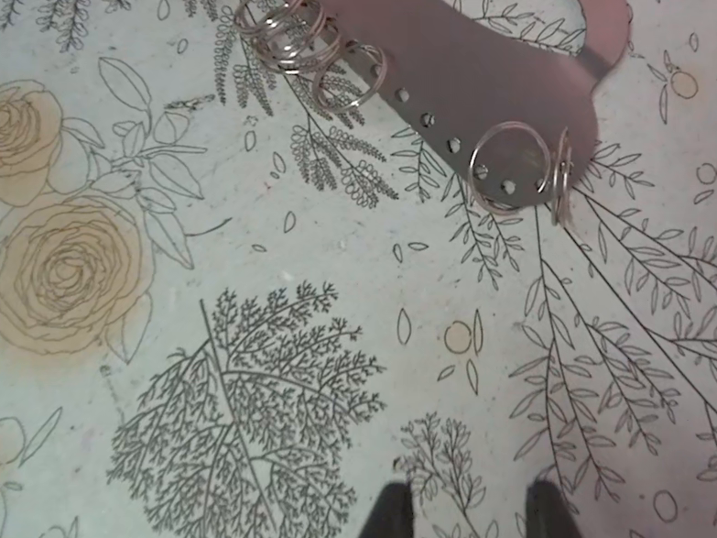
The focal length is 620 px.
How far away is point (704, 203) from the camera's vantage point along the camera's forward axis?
0.158 metres

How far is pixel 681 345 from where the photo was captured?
15.3 cm

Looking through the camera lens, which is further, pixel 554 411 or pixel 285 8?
pixel 285 8

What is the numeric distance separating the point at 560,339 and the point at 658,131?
0.064 m

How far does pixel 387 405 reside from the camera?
15.9cm

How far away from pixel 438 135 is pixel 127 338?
0.092 meters

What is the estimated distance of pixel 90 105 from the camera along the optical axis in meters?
0.181

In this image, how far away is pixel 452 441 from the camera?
15.6 centimetres

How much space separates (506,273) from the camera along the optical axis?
161 millimetres

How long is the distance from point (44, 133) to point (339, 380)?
0.102 meters

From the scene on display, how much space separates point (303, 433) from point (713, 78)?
147 mm

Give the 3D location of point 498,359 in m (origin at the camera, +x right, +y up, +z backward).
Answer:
(0.036, -0.021, -0.158)

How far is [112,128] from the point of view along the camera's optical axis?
0.588 ft

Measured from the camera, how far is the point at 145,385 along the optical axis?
166mm

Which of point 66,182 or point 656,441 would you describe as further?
point 66,182

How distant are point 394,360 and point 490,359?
2.4 cm

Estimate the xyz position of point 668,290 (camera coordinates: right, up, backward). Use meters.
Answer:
(0.083, -0.006, -0.156)

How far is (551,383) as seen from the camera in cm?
15.5

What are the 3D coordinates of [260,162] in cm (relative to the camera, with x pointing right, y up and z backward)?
(-2.5, 2.8, -17.3)

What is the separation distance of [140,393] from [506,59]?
4.95 inches

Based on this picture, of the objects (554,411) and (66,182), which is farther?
(66,182)
